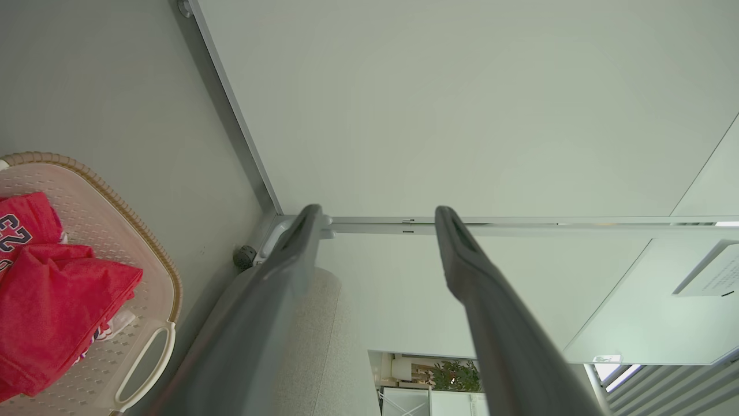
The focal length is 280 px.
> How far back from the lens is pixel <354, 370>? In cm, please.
It's about 64.0 cm away.
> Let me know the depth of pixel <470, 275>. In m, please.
0.075 m or so.
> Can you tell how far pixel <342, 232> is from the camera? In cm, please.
Approximately 94.4 cm.
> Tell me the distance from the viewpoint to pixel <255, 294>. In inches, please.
Maybe 2.8 in.
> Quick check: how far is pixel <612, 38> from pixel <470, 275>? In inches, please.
Somewhere around 26.9 in.
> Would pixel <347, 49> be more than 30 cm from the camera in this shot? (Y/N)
Y.
